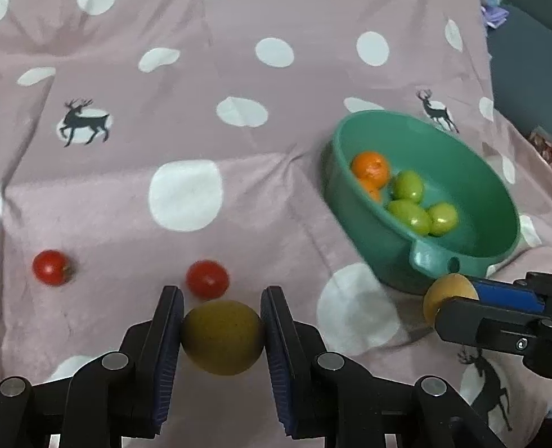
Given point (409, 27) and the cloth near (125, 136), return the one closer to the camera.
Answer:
That's the cloth near (125, 136).
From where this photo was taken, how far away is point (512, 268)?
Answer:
33.5 centimeters, roughly.
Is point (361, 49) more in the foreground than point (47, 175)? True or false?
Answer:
False
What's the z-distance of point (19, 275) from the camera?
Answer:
About 20.7 centimeters.
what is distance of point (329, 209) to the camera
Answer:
It's about 29.4 centimeters away.
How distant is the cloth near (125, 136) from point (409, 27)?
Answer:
Just about 57.7 centimeters.
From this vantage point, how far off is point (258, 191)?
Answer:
The camera is 31.4 centimeters from point (258, 191).
